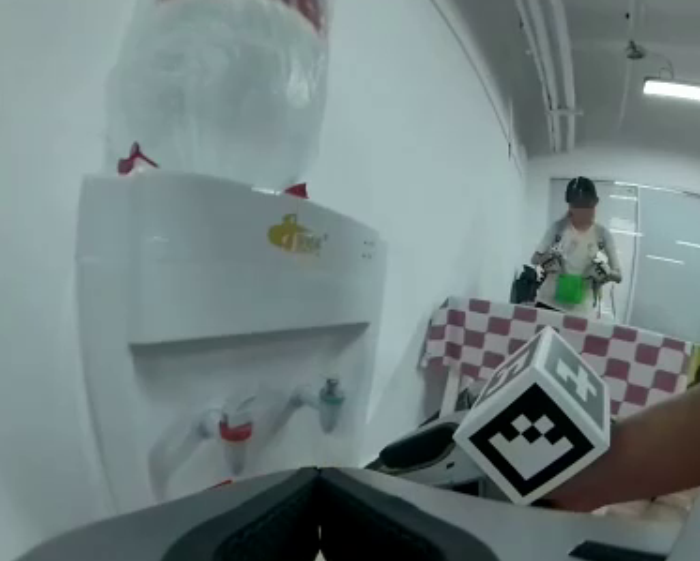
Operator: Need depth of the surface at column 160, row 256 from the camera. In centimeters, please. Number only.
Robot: 13.9
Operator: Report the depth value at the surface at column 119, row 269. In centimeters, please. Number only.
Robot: 12.2
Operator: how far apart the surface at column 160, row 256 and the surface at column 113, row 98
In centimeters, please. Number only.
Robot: 22.6
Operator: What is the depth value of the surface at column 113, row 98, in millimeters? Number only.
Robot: 209
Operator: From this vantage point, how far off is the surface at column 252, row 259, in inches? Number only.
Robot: 7.4
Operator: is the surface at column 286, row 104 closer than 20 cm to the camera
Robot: no
